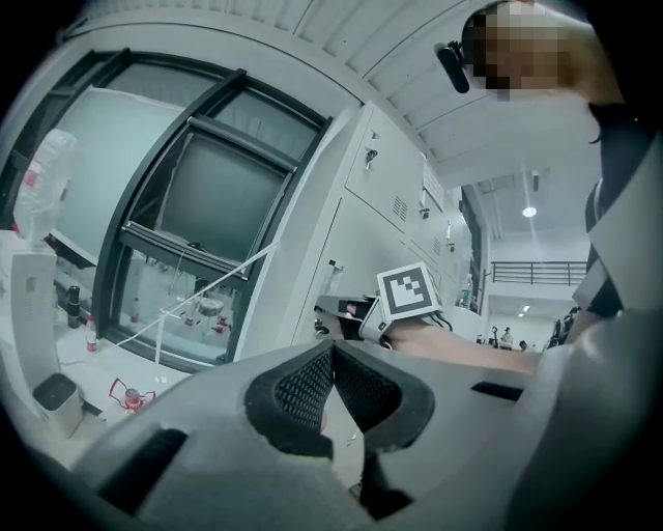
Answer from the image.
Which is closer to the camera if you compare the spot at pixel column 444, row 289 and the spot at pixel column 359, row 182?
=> The spot at pixel column 359, row 182.
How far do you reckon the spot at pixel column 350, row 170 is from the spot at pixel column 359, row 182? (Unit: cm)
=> 3.8 cm.
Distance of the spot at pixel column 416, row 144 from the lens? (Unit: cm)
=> 124.2 cm.
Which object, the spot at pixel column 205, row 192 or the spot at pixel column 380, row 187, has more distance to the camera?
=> The spot at pixel column 205, row 192.
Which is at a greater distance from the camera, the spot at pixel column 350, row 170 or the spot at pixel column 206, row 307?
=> The spot at pixel column 206, row 307.
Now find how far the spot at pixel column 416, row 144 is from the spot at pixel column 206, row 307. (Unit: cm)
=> 252.9 cm.
